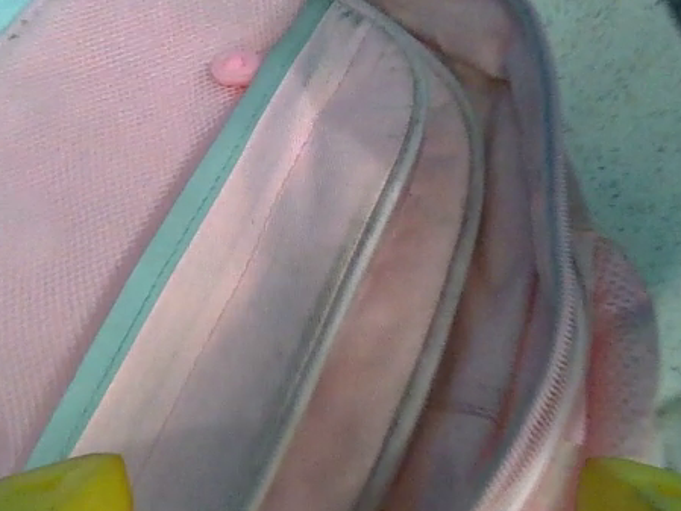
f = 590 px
Has the spot at column 662, row 316 got more than 400 millimeters of space between it and the camera?
A: Yes
B: No
=> B: No
Estimate, in the real 3D scene, the distance from the spot at column 282, row 206 to the spot at column 326, row 432.
A: 67 millimeters
B: 39 millimeters
=> A: 67 millimeters
Where along the depth axis is the spot at column 326, row 432, counting from the camera?
A: 91 millimeters
B: 162 millimeters
=> B: 162 millimeters
How far into the scene is the spot at column 282, row 206, counting from the camera?
A: 179 millimeters
B: 100 millimeters
C: 320 millimeters
D: 56 millimeters
=> A: 179 millimeters
How far into the scene is the spot at column 480, row 185, counting from the camera?
A: 1661 millimeters
B: 816 millimeters
C: 401 millimeters
D: 197 millimeters
=> D: 197 millimeters
need distance the spot at column 116, row 297 to the spot at column 43, row 105
A: 111 millimeters
B: 78 millimeters
=> B: 78 millimeters
Length of the straight line joining the spot at column 480, row 185 and the spot at column 38, row 46?
A: 236 millimeters
B: 163 millimeters
=> B: 163 millimeters
